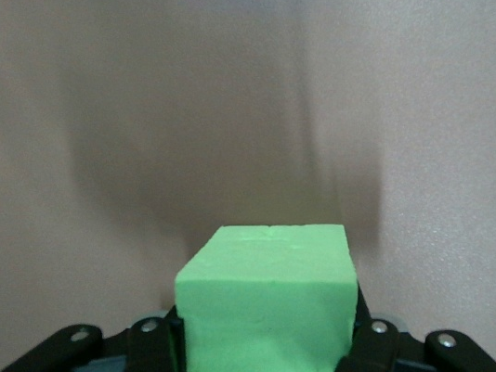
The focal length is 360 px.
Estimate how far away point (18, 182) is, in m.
0.179
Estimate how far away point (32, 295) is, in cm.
19.0
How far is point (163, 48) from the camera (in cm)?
16.2
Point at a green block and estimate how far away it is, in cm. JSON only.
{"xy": [266, 294], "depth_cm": 11.3}
